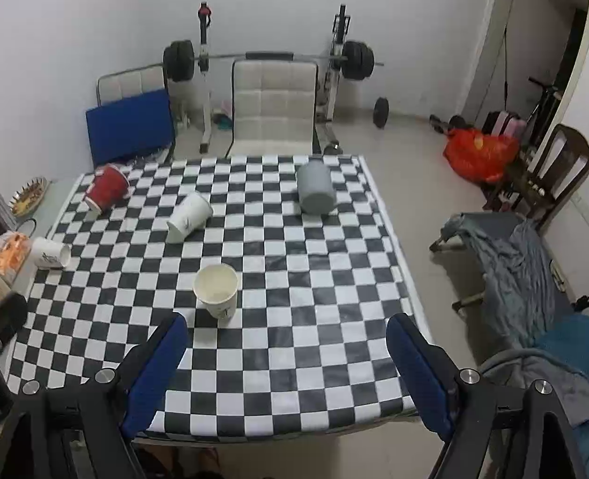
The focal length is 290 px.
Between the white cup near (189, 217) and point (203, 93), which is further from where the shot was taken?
point (203, 93)
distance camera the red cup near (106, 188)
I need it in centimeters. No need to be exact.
61 centimeters
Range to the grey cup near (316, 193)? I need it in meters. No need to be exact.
0.63 meters
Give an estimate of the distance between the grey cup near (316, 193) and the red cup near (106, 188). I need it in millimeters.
521 millimeters
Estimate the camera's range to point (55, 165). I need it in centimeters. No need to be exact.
88 centimeters
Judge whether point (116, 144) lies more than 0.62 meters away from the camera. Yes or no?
yes
